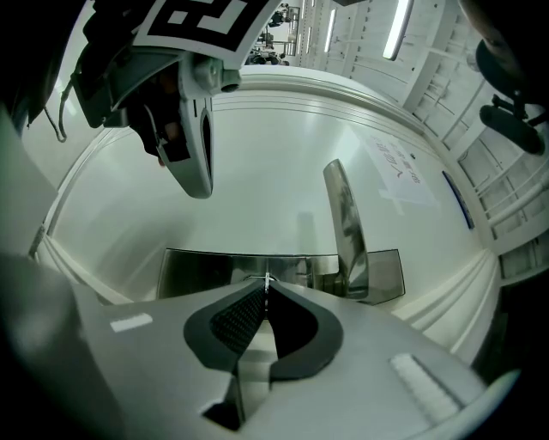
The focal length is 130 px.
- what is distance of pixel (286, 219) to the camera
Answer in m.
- 0.169 m.
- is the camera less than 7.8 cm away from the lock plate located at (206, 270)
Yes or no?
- No.
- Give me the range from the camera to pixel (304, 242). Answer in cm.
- 15.5 cm.
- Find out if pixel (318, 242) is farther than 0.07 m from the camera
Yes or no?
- Yes.
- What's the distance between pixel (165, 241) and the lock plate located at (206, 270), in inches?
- 3.0 in.
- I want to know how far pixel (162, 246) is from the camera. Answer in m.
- 0.140 m.
